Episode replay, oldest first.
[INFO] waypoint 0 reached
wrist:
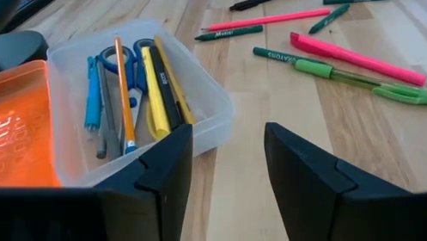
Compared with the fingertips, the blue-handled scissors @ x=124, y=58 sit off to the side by 10.3 centimeters left.
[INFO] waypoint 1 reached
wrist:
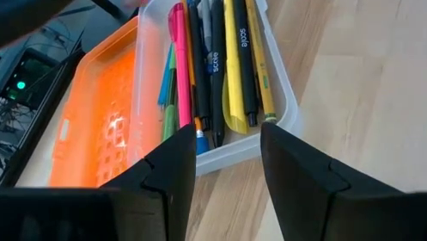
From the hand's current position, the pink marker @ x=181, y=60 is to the left.
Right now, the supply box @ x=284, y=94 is 6.5 centimeters from the gripper tips.
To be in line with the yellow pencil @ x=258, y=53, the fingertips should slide 3.1 centimeters right.
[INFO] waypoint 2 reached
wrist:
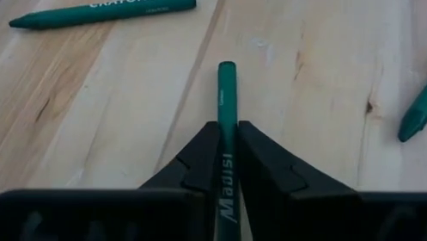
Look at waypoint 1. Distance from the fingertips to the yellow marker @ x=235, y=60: 12.1 centimeters.
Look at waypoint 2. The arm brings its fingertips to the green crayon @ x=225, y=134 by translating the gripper 0.4 centimeters left, 1.7 centimeters up and 2.9 centimeters back.
